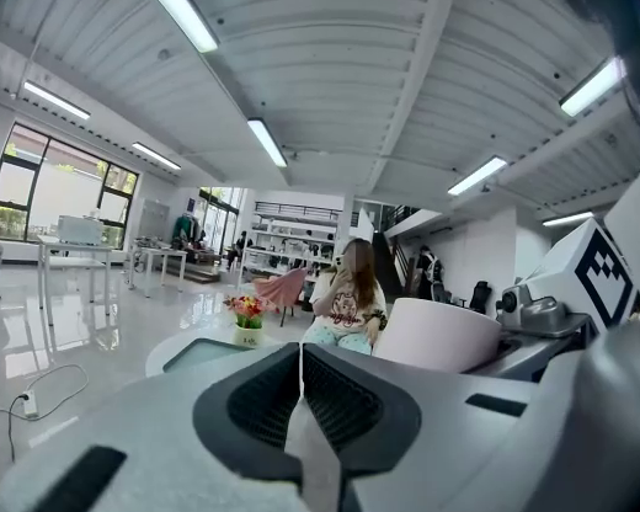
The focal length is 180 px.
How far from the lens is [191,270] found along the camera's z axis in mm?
4020

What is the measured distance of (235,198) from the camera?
525.4 centimetres

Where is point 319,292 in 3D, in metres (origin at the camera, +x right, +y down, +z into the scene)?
(-0.002, 0.241, 1.223)

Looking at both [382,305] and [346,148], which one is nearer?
[382,305]

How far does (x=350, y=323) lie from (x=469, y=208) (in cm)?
455.5

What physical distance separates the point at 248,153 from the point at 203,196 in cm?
264.6

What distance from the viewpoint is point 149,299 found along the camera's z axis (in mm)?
2068

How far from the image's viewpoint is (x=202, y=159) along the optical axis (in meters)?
3.386

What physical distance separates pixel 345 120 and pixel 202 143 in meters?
2.644

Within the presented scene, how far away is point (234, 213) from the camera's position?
5303mm

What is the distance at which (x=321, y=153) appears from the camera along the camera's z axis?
266.6cm

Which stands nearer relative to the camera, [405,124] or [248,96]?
[248,96]

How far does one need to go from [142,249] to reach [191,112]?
2.183 m

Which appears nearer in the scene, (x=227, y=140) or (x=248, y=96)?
(x=248, y=96)

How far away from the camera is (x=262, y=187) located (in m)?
4.293

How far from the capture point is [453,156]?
7.785 ft

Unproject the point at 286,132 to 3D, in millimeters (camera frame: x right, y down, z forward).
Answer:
(-481, -1894, 2496)
